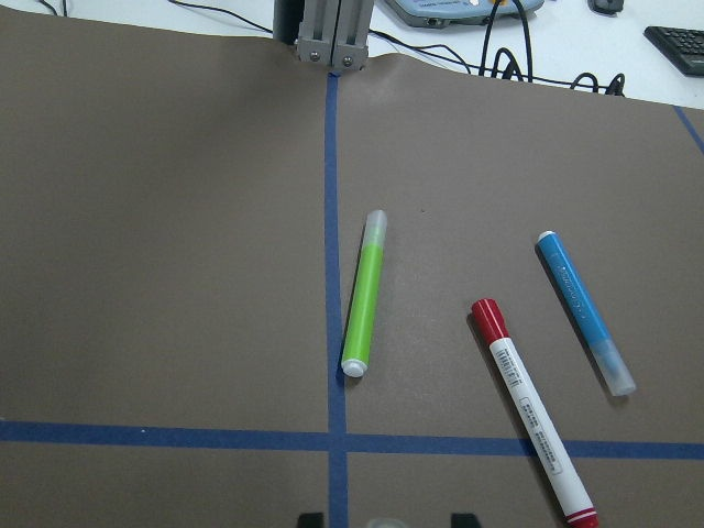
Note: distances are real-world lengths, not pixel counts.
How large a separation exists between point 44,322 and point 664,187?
52.1 centimetres

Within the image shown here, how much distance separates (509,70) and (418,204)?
303 millimetres

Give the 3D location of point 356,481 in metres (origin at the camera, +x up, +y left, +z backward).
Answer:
(-0.113, -0.003, -0.269)

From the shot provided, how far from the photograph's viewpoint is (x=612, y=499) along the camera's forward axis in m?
0.287

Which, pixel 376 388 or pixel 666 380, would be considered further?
pixel 666 380

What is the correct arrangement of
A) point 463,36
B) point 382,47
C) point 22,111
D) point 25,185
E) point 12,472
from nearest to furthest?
point 12,472, point 25,185, point 22,111, point 382,47, point 463,36

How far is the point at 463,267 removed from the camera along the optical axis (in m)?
0.376

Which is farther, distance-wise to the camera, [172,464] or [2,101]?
[2,101]

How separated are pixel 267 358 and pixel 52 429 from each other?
0.379ft

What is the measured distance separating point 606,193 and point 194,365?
1.257 ft

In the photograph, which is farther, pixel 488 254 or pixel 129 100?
pixel 129 100

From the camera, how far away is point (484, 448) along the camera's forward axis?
0.961ft

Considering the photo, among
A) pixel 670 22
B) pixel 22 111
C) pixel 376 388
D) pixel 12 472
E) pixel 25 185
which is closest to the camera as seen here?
pixel 12 472

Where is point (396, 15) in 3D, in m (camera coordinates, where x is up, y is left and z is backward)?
(0.406, -0.072, -0.827)

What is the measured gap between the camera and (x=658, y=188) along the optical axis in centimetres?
47.9

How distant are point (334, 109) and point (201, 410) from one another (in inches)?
11.77

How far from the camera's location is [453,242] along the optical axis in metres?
0.390

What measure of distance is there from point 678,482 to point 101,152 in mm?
445

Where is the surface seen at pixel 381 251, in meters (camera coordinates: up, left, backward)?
(0.011, -0.021, -0.362)

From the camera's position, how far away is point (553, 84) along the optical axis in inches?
30.63

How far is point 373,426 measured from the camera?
0.289 metres

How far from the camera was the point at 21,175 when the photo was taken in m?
0.357

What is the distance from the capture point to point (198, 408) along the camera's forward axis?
27.8cm
